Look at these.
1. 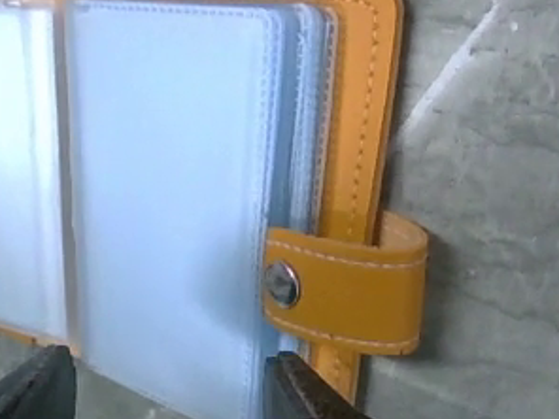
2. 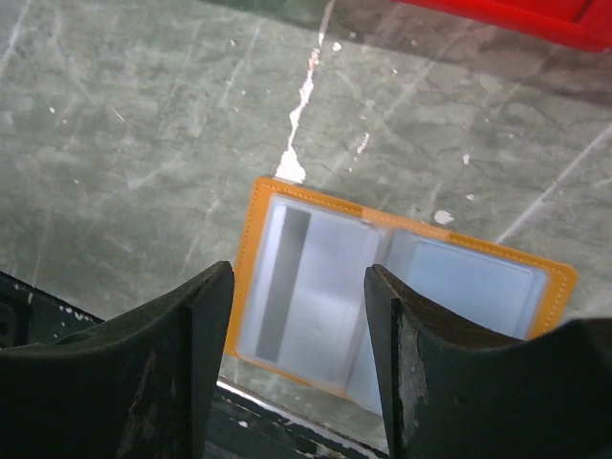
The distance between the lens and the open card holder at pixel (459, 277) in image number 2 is 17.6 cm.
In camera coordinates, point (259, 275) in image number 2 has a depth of 20.6 cm.
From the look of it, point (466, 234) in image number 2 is 17.9 cm from the camera.
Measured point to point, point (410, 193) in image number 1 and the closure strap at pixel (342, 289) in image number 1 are 2.4 cm apart.
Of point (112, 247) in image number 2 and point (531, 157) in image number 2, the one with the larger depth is point (112, 247) in image number 2.
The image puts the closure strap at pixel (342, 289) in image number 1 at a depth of 14.2 cm.
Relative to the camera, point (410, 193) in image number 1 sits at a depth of 14.9 cm.
